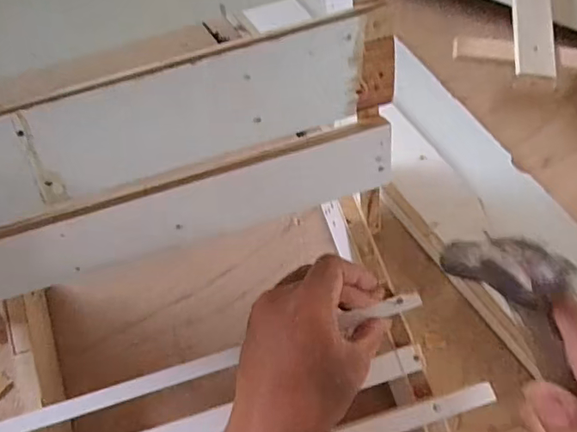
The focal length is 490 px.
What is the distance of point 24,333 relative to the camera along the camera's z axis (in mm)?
355

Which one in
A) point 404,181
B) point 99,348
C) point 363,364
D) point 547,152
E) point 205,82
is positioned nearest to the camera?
point 205,82

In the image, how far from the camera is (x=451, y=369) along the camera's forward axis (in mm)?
435

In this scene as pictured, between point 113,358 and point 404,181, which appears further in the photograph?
point 404,181

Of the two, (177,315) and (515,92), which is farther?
(515,92)

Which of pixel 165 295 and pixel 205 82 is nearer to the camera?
pixel 205 82

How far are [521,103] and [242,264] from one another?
31.8 centimetres

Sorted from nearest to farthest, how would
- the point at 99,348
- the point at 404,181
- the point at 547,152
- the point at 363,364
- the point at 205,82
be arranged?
the point at 205,82 → the point at 363,364 → the point at 99,348 → the point at 404,181 → the point at 547,152

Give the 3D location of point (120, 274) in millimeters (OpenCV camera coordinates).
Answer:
(-148, 52, 415)

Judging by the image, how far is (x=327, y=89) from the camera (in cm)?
31.8

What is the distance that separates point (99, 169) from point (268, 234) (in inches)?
7.61

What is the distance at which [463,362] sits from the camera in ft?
1.427

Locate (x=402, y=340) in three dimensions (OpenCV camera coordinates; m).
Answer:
(0.085, 0.095, 0.388)

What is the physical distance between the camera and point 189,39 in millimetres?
613

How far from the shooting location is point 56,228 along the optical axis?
378 mm

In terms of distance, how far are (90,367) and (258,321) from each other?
171mm

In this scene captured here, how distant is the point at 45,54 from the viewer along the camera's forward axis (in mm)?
483

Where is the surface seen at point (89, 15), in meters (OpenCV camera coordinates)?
(-0.226, -0.227, 0.525)

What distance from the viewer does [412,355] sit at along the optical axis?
36.4cm

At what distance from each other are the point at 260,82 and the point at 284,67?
0.017m

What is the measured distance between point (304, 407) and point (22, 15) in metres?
0.451

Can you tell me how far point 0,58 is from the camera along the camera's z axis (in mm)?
433
